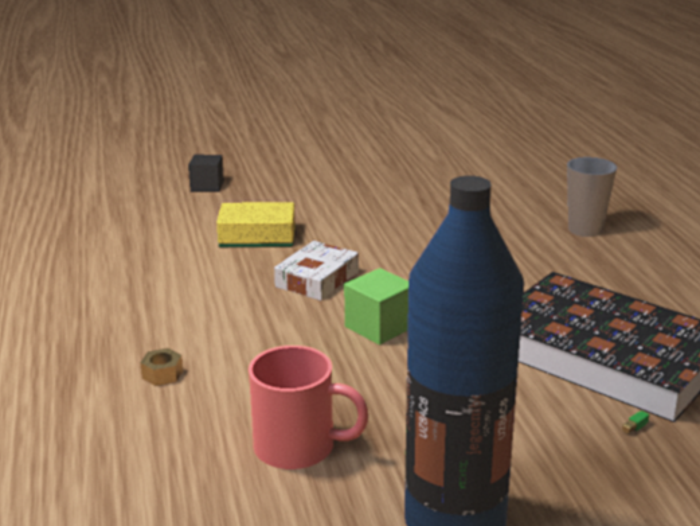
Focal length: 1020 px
**Give the depth of the bottle at x=461, y=377 relative to the camera. Use cm. Roughly is fine. Say it as you would aloud.**
seventy-seven centimetres

**how far is it the bottle at x=461, y=377 to point x=294, y=55
Use cm. Roughly is fine. Say it as you would aloud.**
one hundred fifty-five centimetres

**Is the cup at x=589, y=194 nearer than 330 centimetres to the camera or not? (yes/no)**
yes

**The book at x=621, y=345 to the block at x=206, y=172, how far (cm)? Roughly is fine. Say it as you would aloud.**
seventy-one centimetres

**How far is the cup at x=589, y=194 located from point x=664, y=355 (cm)? Roughly is fine. Say it as you would aloud.**
thirty-five centimetres

**If I'm looking through this camera, how far away is the block at x=206, y=172 (cm)? Roughly is fine. Say it as you would aloud.**
one hundred fifty-one centimetres

